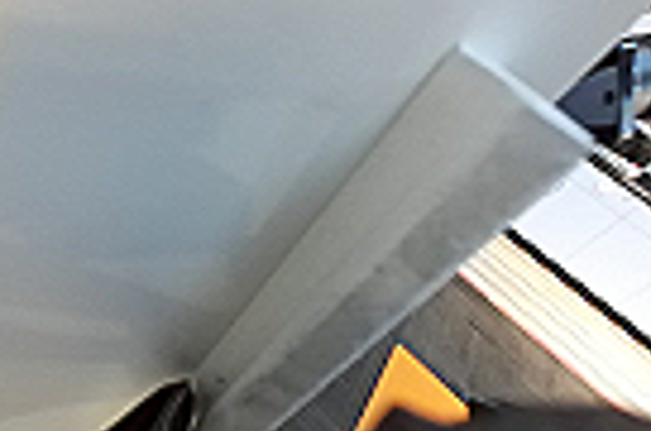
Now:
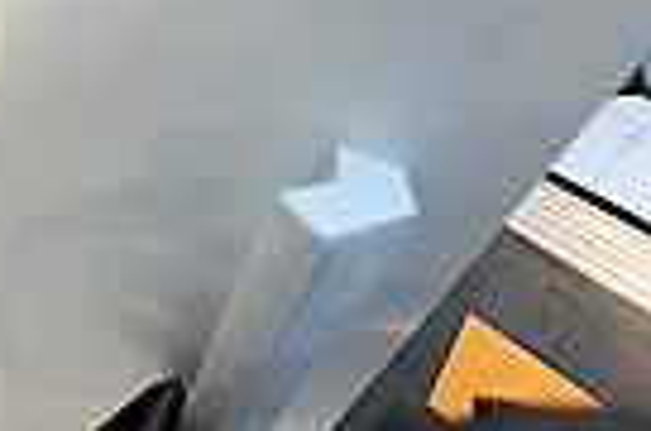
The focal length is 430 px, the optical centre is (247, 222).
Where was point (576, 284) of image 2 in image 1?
[492, 319]
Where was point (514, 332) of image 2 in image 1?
[437, 366]
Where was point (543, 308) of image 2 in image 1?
[462, 342]
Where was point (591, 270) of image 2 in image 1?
[506, 306]
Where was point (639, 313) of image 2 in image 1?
[541, 351]
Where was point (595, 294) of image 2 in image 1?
[509, 330]
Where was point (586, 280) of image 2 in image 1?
[501, 315]
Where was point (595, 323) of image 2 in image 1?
[507, 358]
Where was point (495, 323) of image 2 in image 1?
[421, 356]
